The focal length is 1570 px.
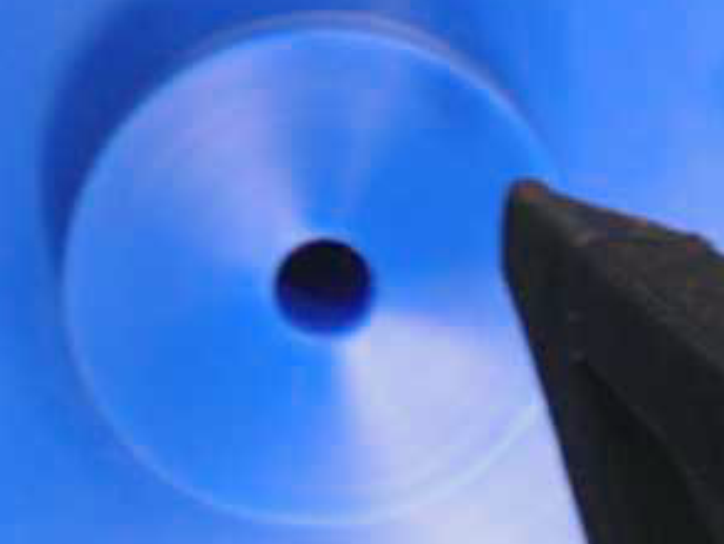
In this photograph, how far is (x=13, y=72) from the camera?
200mm

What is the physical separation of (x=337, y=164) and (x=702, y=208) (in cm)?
5.0

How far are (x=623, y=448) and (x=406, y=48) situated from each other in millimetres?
75

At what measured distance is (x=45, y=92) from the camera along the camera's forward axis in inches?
7.93

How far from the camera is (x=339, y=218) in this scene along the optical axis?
20.9 centimetres

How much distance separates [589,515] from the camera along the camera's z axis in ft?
0.47

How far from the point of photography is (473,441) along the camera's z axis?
21.7cm

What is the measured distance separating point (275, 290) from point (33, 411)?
3.7 centimetres

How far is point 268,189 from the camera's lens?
208 mm

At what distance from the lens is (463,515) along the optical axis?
0.737ft

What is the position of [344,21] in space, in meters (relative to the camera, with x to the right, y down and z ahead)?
(-0.002, -0.033, 0.203)

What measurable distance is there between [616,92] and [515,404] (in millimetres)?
44

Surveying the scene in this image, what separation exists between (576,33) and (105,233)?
67 millimetres

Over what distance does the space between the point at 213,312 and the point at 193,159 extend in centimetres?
2.1

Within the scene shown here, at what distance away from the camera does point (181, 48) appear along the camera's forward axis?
0.20 m

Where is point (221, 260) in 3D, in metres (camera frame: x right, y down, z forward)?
(-0.019, -0.001, 0.209)

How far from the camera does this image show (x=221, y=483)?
0.22 metres

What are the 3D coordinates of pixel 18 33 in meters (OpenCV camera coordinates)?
(-0.044, -0.031, 0.199)
